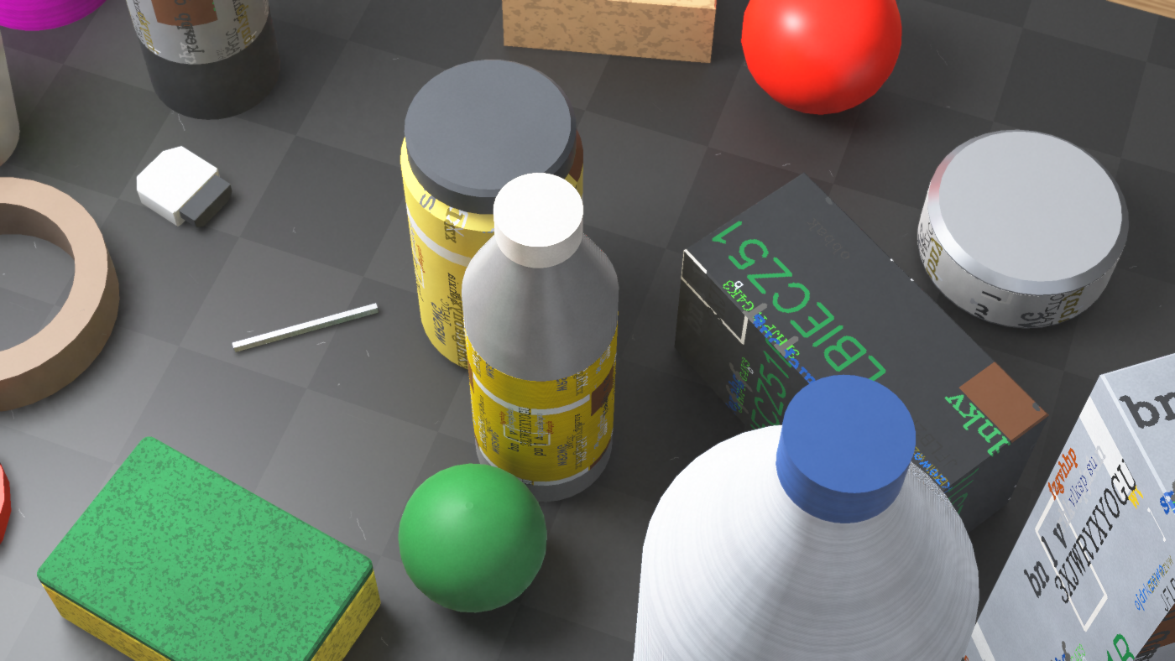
Question: Need depth of the can @ x=1022, y=228 from the camera. Measure in centimeters. Leave out the unit.
Answer: 78.0

Question: Is the plug @ x=183, y=188 nearer the camera than the ball @ x=472, y=538, or is it the reverse?
Answer: ball

Question: How far does the spot at x=994, y=555 lie from the point of view of this shot? Measure in centimeters. Leave out the unit.
Answer: 74.1

Question: what is distance of the spot at x=235, y=495 to the camera
Measure in centimeters. Leave out the unit.
Answer: 70.9

